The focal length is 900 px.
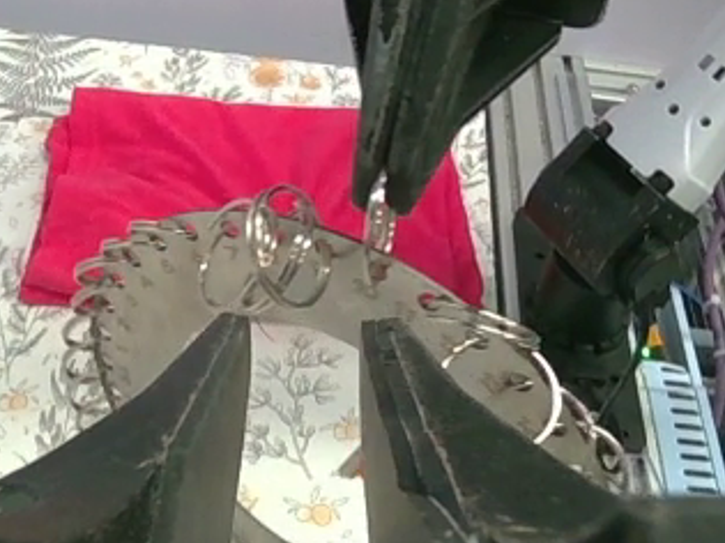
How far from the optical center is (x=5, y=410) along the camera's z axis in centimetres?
53.0

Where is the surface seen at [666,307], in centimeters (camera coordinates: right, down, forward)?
(21.4, 2.4, 64.4)

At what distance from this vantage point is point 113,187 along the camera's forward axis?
0.63m

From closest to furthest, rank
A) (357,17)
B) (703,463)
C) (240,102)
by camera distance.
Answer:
1. (357,17)
2. (703,463)
3. (240,102)

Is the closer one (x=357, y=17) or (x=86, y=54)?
(x=357, y=17)

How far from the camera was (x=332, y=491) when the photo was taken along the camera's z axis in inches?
20.58

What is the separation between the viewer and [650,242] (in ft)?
1.65

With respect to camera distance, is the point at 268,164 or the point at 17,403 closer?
the point at 17,403

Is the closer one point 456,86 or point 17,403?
point 456,86

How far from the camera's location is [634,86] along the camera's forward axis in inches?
32.26

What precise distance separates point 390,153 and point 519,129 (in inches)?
24.39

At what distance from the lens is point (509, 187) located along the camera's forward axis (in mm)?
709

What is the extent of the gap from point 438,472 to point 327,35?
78.9 centimetres

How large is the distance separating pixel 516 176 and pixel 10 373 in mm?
407

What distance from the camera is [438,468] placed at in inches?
3.36

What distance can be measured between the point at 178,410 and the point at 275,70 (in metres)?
0.70

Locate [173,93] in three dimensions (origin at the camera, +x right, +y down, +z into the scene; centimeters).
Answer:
(-15.9, -15.0, 73.9)

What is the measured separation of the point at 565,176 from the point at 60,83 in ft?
1.43

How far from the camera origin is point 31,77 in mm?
732

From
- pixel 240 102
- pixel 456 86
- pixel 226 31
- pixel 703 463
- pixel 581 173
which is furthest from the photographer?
pixel 226 31

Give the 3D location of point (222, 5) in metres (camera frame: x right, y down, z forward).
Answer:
(-0.130, -0.246, 0.811)

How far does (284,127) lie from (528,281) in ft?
0.74

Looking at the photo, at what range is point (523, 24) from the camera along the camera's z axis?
0.20 metres
